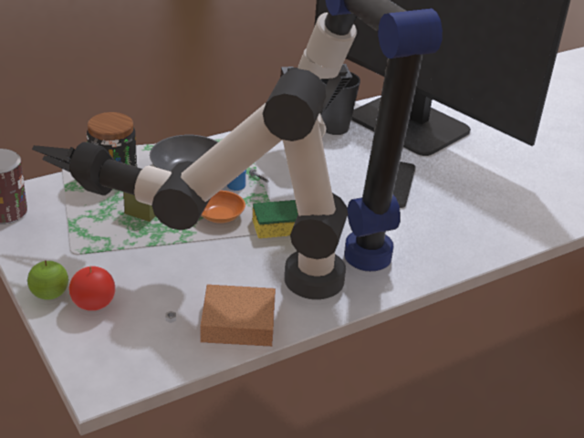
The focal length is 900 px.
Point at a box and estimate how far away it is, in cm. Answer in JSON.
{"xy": [238, 315], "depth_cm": 133.6}
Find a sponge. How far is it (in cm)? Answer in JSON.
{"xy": [274, 218], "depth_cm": 153.4}
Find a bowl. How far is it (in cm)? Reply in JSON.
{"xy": [224, 207], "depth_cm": 160.6}
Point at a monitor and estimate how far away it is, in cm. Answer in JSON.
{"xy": [473, 68], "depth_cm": 172.5}
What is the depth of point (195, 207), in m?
1.336
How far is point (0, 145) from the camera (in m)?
3.268
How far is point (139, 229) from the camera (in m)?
1.546
